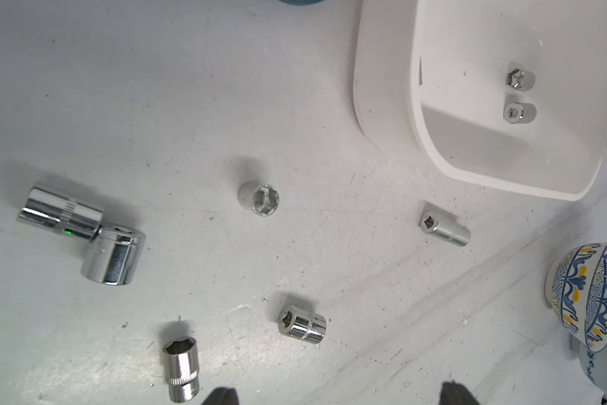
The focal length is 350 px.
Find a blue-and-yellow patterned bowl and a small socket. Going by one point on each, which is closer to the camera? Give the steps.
Blue-and-yellow patterned bowl: pixel (585, 286), depth ≈ 36.2 cm
Small socket: pixel (300, 323), depth ≈ 20.8 cm
Compare the depths: 20.8 < 36.2
Closer to the camera: small socket
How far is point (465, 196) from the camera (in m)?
0.31
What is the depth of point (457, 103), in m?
0.28
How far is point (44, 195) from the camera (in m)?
0.13
